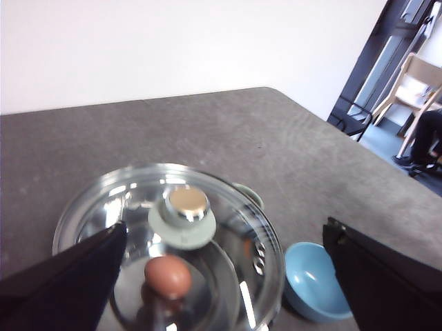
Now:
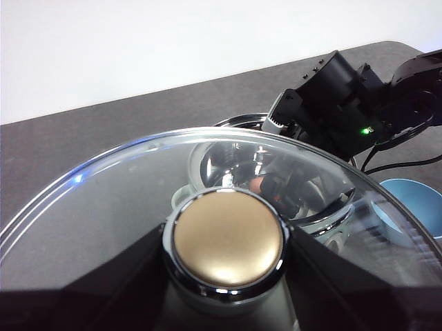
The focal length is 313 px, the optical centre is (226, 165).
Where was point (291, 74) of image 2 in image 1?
[180, 110]
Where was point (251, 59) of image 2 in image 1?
[136, 88]
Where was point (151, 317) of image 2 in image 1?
on the gripper
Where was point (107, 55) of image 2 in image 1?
out of view
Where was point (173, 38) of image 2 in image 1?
[33, 50]
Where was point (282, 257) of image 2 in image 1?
on the gripper
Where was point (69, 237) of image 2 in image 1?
out of view
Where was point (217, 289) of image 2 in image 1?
moved
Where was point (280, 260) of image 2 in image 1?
moved
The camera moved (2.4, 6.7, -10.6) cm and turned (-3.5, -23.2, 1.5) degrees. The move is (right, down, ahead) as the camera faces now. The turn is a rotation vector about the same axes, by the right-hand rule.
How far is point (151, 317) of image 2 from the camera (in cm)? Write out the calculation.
In image 1: it moves with the camera, so can't triangulate
Depth ~ 10.1 cm
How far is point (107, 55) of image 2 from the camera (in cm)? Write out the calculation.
In image 1: out of view, so can't triangulate
Depth ~ 75.9 cm
